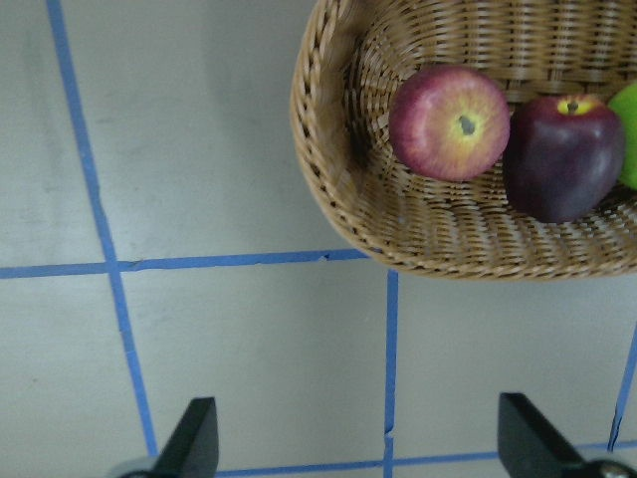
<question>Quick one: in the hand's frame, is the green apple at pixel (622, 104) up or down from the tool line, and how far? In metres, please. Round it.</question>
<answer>up: 0.14 metres</answer>
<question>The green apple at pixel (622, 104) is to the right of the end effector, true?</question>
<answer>yes</answer>
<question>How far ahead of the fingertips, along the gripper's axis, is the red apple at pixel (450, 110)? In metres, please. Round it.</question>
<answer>about 0.13 metres</answer>
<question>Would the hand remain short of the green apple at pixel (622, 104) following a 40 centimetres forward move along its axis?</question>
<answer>no</answer>
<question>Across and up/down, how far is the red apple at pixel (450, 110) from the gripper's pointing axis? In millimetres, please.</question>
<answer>right: 65 millimetres; up: 123 millimetres</answer>
